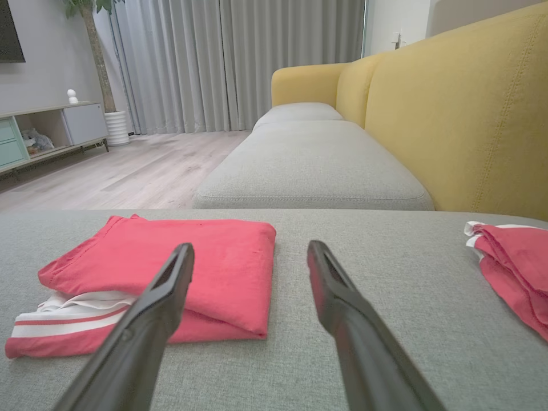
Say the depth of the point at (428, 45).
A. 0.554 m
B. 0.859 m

B

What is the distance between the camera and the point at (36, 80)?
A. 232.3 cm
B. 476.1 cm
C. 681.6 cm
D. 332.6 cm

A

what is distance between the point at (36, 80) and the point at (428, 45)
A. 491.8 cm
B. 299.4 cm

B

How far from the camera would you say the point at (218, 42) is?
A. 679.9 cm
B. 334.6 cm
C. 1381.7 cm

B

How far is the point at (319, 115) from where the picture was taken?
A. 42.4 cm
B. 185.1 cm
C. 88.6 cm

B

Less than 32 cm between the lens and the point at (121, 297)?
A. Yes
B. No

A

